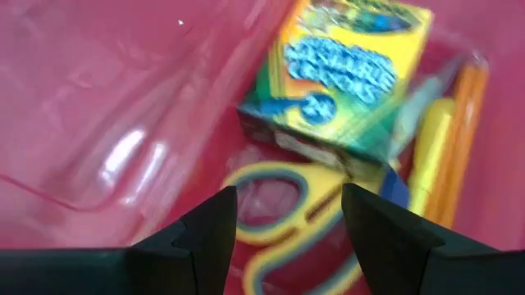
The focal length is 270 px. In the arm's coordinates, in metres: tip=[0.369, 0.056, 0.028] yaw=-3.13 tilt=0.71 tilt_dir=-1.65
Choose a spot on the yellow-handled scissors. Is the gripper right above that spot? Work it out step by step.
Yellow-handled scissors: at (275, 215)
Going straight down, the gripper lands at: (281, 207)
Offset right in the image ≈ -0.003 m
Offset up in the image ≈ -0.004 m
Image right, in the arm's axes = (cos(yaw), sin(yaw)) = (cos(-3.13), sin(-3.13)) = (-1.000, -0.012)
Image up, in the arm's axes = (-sin(yaw), cos(yaw)) = (0.012, -1.000)
Move = offset right * image right + offset up * image up = -0.003 * (-1.000, -0.012) + (-0.004) * (0.012, -1.000) = (0.003, 0.004) m
Target = tip + move = (0.369, 0.056) + (0.003, 0.004) = (0.372, 0.060) m
Distance to move = sqrt(0.003^2 + 0.004^2) = 0.005 m
Lined up (within 0.02 m)? 0.005 < 0.02, so yes
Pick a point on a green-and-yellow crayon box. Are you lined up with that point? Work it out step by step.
Green-and-yellow crayon box: at (344, 74)
Going straight down, the gripper lands at: (281, 207)
Offset right in the image ≈ 0.029 m
Offset up in the image ≈ 0.059 m
Image right, in the arm's axes = (cos(yaw), sin(yaw)) = (cos(-3.13), sin(-3.13)) = (-1.000, -0.012)
Image up, in the arm's axes = (-sin(yaw), cos(yaw)) = (0.012, -1.000)
Move = offset right * image right + offset up * image up = 0.029 * (-1.000, -0.012) + 0.059 * (0.012, -1.000) = (-0.028, -0.059) m
Target = tip + move = (0.369, 0.056) + (-0.028, -0.059) = (0.341, -0.003) m
Distance to move = sqrt((-0.028)^2 + (-0.059)^2) = 0.065 m
Lined up (within 0.02 m)? 0.065 >= 0.02, so no
